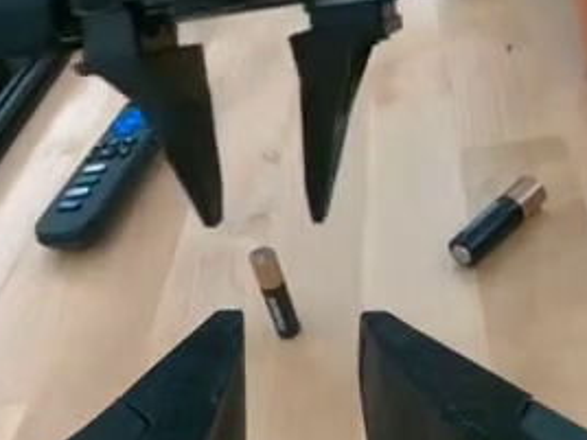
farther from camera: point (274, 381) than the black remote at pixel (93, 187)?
No

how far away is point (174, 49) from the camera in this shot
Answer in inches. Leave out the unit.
10.3

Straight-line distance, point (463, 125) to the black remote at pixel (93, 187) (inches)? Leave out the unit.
7.7

